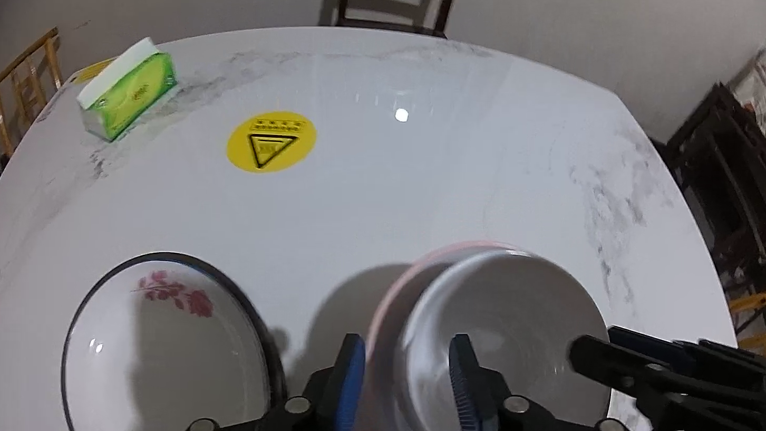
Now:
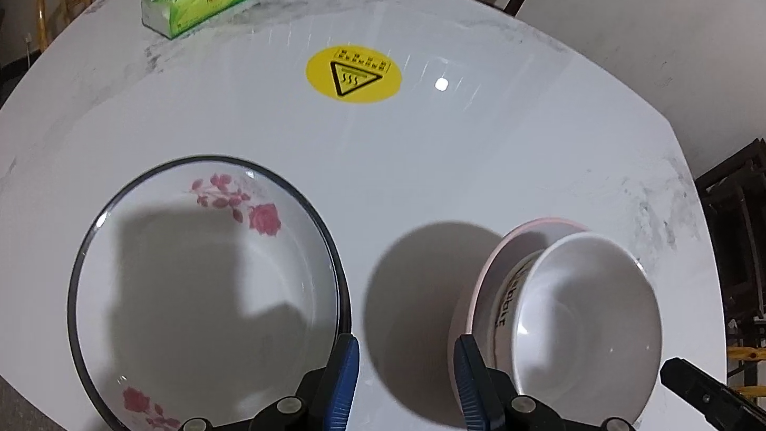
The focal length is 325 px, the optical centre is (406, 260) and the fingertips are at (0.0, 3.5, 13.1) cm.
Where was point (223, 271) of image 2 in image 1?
[178, 354]
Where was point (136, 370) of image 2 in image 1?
out of view
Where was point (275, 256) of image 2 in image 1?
[214, 335]
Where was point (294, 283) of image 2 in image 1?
[231, 358]
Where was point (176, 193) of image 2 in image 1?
[128, 293]
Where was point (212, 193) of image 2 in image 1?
[155, 288]
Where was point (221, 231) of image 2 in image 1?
[169, 320]
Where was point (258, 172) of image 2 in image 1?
[186, 263]
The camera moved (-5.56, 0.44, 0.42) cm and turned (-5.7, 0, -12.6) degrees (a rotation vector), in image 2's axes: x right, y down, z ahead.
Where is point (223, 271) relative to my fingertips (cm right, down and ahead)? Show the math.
In image 1: (178, 354)
Lens distortion: too large to triangulate
Depth by eye ~ 18.7 cm
Right of the camera ~ -11.9 cm
Down from the camera ~ 0.7 cm
From the fingertips = (right, down, depth) - fingertips = (-11.9, 0.7, 18.7) - (0.0, 3.5, 13.1) = (-11.9, -2.8, 5.6) cm
Is that point where the fingertips would close? no
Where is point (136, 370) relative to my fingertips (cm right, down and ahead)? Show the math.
In image 1: out of view, so can't triangulate
Depth by eye ~ 14.0 cm
Right of the camera ~ -16.7 cm
Down from the camera ~ 6.7 cm
From the fingertips = (right, down, depth) - fingertips = (-16.7, 6.7, 14.0) - (0.0, 3.5, 13.1) = (-16.7, 3.2, 0.9) cm
Is that point where the fingertips would close? no
